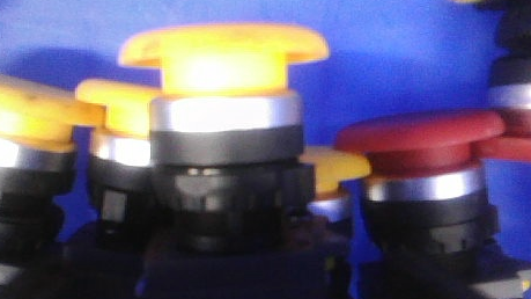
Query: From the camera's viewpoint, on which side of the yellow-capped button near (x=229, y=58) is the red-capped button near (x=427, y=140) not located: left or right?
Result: Left.
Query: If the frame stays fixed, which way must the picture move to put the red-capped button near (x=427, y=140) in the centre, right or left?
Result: Left.
